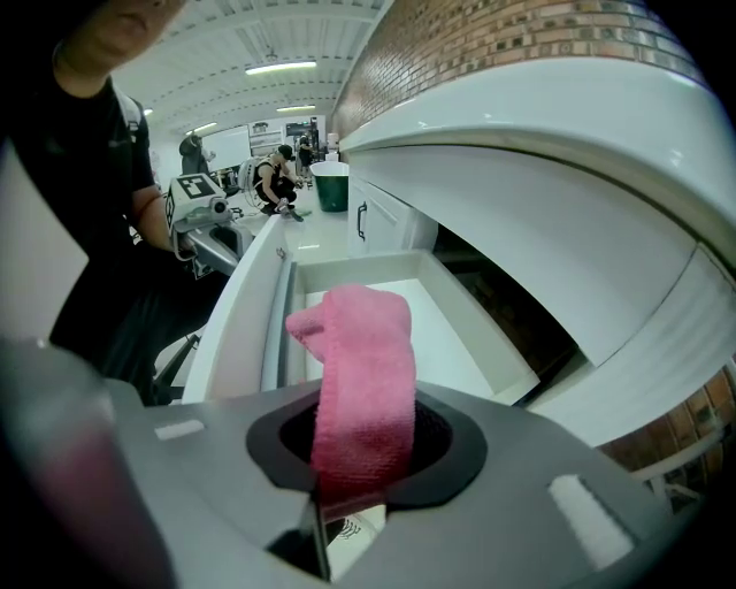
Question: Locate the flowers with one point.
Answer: I'd need a view that shows the flowers, and this one doesn't.

Question: Where in the image do you see the pink cloth, and how far from the camera (in millimetres)?
Answer: (362, 379), 71 millimeters

Question: what depth is the spot at pixel (328, 247) at
Answer: Approximately 1632 millimeters.

Question: Check: the spot at pixel (219, 311) nearer than 200 millimeters to camera?
Answer: Yep.

